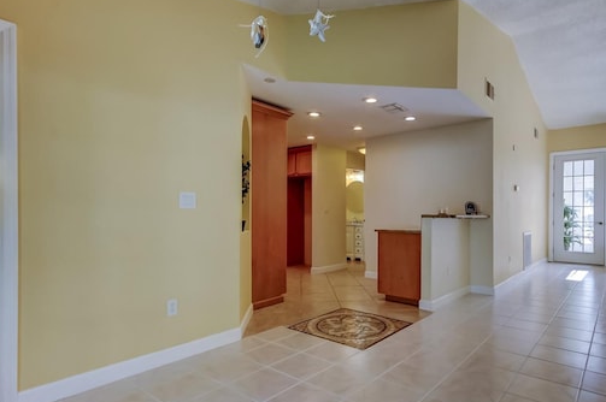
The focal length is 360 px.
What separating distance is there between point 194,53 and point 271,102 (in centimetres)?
143

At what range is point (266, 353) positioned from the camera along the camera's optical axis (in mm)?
3018

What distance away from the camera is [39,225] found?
91.4 inches

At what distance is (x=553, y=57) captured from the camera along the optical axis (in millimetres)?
5415

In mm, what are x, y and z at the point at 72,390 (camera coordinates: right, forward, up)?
(-1471, 2401, -1221)

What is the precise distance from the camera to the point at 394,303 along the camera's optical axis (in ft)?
14.9

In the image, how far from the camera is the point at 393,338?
3308 mm

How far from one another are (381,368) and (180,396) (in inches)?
55.7

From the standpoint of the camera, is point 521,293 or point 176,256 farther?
point 521,293

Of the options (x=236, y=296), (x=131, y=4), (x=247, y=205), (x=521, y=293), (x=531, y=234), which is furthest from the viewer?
(x=531, y=234)

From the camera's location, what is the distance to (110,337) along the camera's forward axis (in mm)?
2572

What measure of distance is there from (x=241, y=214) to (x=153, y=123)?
3.91 feet

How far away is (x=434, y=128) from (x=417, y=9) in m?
2.19

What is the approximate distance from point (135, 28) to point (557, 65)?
621 centimetres

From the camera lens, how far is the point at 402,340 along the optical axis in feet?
10.7

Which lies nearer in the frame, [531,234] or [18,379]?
[18,379]

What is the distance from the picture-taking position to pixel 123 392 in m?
2.41

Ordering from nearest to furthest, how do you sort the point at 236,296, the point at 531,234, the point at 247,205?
1. the point at 236,296
2. the point at 247,205
3. the point at 531,234

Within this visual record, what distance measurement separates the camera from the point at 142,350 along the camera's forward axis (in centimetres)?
273

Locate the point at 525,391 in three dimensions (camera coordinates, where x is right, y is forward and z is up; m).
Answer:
(1.48, 2.27, -1.26)

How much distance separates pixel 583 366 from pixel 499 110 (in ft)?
11.8

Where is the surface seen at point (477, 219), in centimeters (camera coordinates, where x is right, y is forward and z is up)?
(250, 497, -27)

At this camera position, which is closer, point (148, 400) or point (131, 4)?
point (148, 400)
